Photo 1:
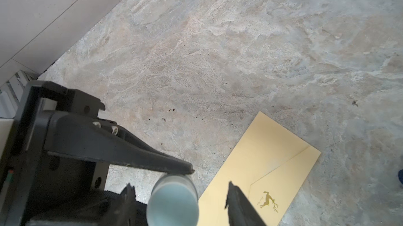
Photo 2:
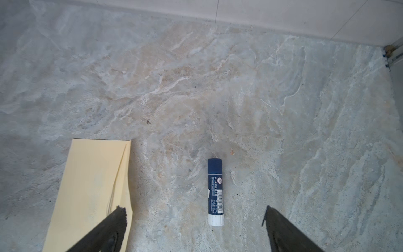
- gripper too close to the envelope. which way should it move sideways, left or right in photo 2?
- right
